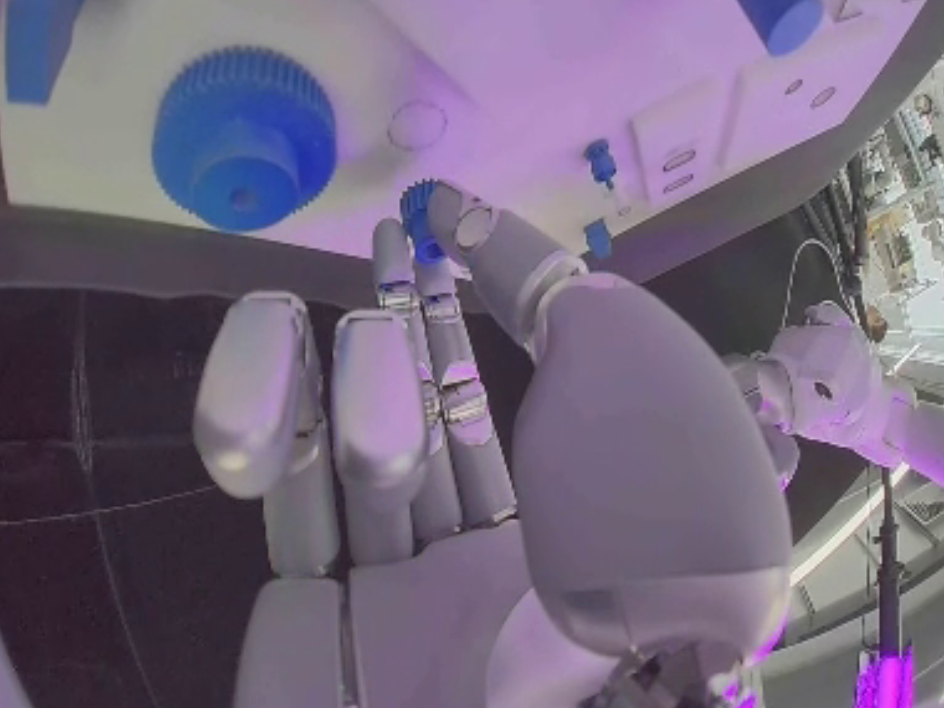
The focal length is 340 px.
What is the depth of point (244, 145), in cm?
6.7
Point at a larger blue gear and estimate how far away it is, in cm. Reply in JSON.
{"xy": [244, 137], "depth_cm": 6.7}
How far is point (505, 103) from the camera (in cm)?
11.1
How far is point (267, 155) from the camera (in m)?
0.073
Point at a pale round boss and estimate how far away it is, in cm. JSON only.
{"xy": [416, 127], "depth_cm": 11.8}
